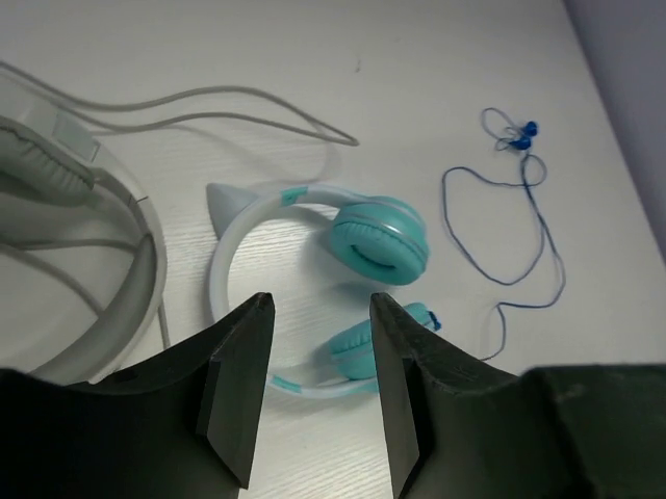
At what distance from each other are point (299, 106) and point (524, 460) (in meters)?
0.409

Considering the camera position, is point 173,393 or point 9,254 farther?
point 9,254

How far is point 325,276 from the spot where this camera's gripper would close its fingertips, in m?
0.223

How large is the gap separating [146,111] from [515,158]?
0.435 m

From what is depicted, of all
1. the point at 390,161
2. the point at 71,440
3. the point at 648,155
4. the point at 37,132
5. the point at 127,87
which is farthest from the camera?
the point at 648,155

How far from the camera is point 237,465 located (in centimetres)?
10.0

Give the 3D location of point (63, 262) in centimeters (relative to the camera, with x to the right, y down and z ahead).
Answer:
(-19.4, 0.5, 28.8)

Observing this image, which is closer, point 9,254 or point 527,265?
point 9,254

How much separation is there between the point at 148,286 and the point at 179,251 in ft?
0.204

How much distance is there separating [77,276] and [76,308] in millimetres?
23

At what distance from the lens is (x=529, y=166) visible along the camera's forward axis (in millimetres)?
533

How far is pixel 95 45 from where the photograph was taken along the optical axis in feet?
1.096

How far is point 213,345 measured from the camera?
0.094 m

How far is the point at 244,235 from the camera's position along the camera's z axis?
34.6 centimetres

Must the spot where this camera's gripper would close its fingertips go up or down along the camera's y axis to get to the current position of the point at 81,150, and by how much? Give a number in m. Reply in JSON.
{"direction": "up", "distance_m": 0.081}

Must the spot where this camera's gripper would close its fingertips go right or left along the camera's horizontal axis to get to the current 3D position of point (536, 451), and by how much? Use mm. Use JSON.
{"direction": "right", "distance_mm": 23}

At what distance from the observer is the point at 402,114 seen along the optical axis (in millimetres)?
461

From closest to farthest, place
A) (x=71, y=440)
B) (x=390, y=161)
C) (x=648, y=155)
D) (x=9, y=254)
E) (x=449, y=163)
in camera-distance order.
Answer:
(x=71, y=440)
(x=9, y=254)
(x=390, y=161)
(x=449, y=163)
(x=648, y=155)

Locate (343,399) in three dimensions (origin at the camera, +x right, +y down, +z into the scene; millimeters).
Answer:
(7, 124, 350)

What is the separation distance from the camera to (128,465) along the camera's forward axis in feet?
0.180

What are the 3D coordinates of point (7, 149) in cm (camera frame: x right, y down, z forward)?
(-17.5, -5.7, 21.4)

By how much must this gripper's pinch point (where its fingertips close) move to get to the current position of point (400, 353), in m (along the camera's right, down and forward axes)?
(0.020, 0.005, -0.061)

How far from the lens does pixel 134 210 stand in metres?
0.273

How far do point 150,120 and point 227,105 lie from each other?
0.069 m

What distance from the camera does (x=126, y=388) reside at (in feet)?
0.211

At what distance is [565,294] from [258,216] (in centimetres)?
39.1

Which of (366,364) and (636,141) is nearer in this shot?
(366,364)
